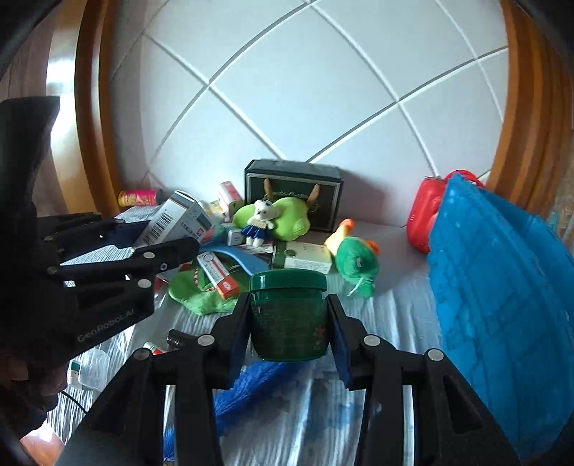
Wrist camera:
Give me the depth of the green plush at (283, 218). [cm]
The depth is 53.5 centimeters.
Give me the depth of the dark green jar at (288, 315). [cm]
Roughly 9.1 centimeters.
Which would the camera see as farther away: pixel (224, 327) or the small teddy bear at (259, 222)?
Probably the small teddy bear at (259, 222).
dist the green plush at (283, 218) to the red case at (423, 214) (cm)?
~42.2 centimeters
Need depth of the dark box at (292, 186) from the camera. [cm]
It's about 60.4 centimeters away.
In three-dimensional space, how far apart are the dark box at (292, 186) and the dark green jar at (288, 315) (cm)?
It's about 54.6 centimeters.
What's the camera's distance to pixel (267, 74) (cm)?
That's 51.8 centimeters.
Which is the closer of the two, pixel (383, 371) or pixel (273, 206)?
Closer: pixel (383, 371)
